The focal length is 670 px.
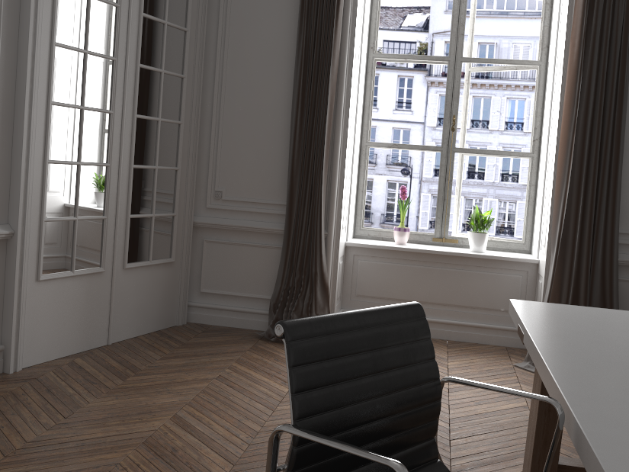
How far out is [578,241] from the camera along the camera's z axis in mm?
4581

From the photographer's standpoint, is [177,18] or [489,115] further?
[489,115]

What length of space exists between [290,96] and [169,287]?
1665mm

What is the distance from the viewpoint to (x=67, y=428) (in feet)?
10.2

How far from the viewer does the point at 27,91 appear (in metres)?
3.65

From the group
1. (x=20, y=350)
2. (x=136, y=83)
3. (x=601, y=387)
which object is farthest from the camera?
(x=136, y=83)

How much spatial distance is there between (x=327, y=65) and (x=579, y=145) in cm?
185

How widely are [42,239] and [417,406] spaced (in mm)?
2898

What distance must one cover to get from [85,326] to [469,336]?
110 inches

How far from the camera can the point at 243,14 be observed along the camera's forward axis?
4999 millimetres

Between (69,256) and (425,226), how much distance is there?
5145 mm

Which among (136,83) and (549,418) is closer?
(549,418)

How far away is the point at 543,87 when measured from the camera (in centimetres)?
526

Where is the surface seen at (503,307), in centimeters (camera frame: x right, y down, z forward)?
(145, 55, 516)

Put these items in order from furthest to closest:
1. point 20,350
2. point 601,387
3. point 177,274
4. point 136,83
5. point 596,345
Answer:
point 177,274, point 136,83, point 20,350, point 596,345, point 601,387

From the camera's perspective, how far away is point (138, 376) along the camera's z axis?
3.90m

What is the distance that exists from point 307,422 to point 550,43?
15.3 feet

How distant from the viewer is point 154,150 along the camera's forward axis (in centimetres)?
466

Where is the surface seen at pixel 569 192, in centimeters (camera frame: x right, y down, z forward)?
(175, -30, 456)

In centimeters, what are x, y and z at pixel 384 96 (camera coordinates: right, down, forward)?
(87, -174, 829)

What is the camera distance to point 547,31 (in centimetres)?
522

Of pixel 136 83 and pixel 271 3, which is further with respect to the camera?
pixel 271 3

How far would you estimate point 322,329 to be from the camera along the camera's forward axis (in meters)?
1.46
